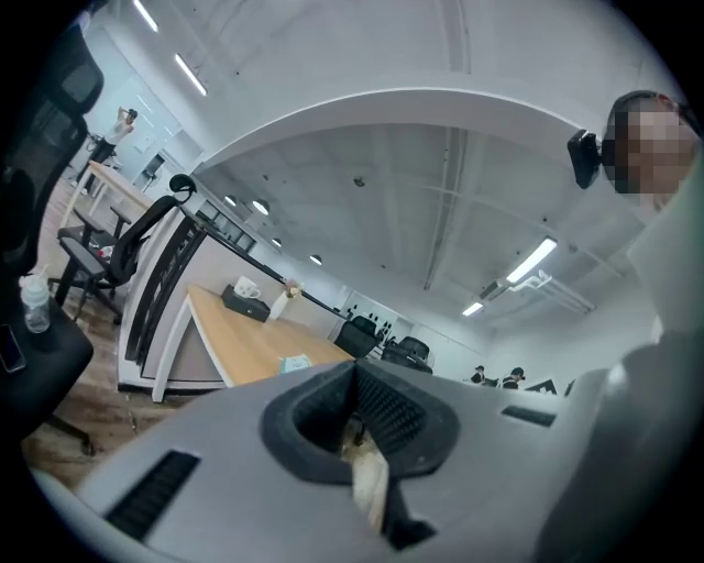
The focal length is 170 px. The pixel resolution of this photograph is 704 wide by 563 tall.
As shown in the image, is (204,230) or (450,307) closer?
(204,230)

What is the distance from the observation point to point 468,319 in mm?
4605

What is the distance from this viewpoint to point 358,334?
2.032 m

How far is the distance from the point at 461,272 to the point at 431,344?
2377mm

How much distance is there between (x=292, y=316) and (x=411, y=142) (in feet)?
8.982

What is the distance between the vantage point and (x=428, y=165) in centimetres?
209.2

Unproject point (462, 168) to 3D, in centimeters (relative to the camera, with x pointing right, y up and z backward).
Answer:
(150.6, 150.8, -176.1)

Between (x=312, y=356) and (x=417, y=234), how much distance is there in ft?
11.400

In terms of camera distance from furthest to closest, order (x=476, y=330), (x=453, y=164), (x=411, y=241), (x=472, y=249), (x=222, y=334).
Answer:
(x=476, y=330)
(x=411, y=241)
(x=472, y=249)
(x=453, y=164)
(x=222, y=334)

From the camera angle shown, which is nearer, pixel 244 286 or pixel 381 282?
pixel 244 286

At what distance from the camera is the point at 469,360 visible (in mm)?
4065

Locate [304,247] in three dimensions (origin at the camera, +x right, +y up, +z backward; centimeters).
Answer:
(-193.3, 123.4, -640.0)

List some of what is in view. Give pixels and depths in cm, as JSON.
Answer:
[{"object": "pouch", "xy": [294, 362], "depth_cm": 53.4}]

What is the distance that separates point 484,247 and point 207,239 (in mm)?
3889

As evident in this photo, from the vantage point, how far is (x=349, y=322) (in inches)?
84.41

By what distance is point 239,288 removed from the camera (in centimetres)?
75.0

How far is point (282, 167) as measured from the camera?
3686 millimetres

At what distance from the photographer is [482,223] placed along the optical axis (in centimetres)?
233.4
